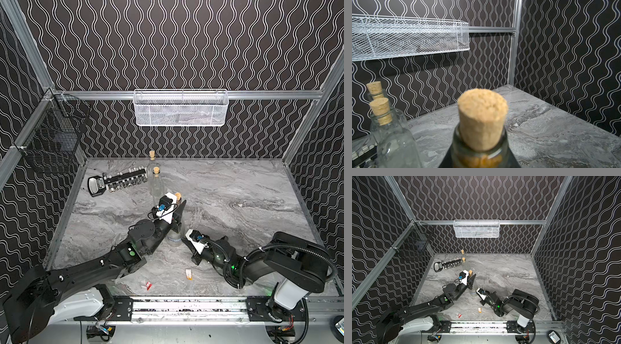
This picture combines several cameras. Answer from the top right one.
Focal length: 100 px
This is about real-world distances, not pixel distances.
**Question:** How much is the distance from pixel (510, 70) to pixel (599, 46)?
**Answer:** 50.9 cm.

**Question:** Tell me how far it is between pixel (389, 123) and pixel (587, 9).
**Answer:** 75.7 cm.

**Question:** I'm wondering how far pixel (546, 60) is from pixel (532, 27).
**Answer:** 21.9 cm.

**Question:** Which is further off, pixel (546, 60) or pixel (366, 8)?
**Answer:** Pixel (546, 60).

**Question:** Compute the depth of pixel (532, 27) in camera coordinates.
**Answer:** 66.9 cm.

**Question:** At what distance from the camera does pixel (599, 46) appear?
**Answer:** 45.7 cm.

